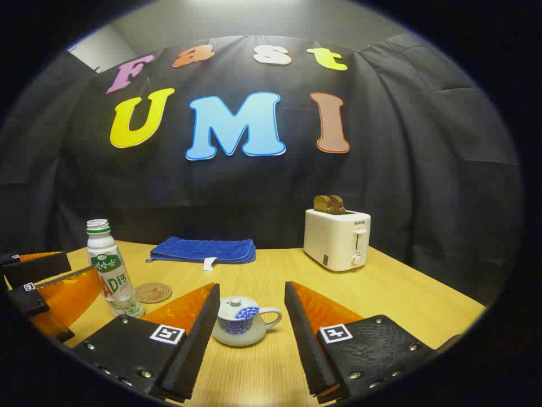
[request] need distance the bottle at (x=110, y=270) to the white toaster at (x=337, y=237)
Tell me briefly.
[reply] Around 42.8 cm, point to point.
[request] need distance the folded blue cloth at (x=205, y=250) to the small white teapot at (x=240, y=322)
Tell me briefly.
[reply] Around 40.1 cm, point to point.
[request] need distance the round cork coaster at (x=153, y=292) to the spot at (x=192, y=303)
Tell me briefly.
[reply] Around 26.6 cm, point to point.
[request] need distance the spot at (x=192, y=217) to the spot at (x=143, y=312)
Tell me briefly.
[reply] Around 44.7 cm, point to point.
